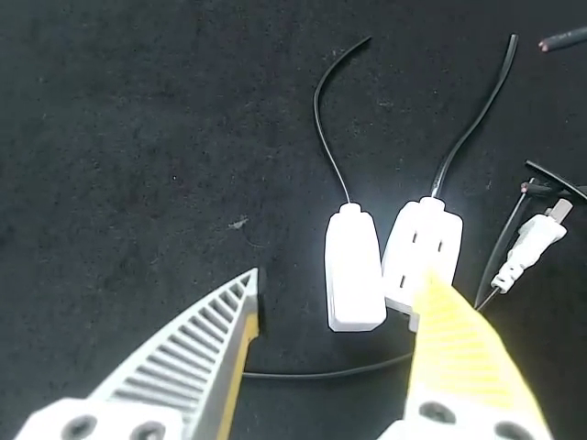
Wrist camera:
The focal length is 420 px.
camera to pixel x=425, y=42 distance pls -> 241 millimeters
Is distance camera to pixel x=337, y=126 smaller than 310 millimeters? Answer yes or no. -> yes
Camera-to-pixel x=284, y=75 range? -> 229 millimeters
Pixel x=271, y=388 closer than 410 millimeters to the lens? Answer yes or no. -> yes
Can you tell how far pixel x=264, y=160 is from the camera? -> 211 millimeters
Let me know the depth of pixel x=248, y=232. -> 198 millimeters
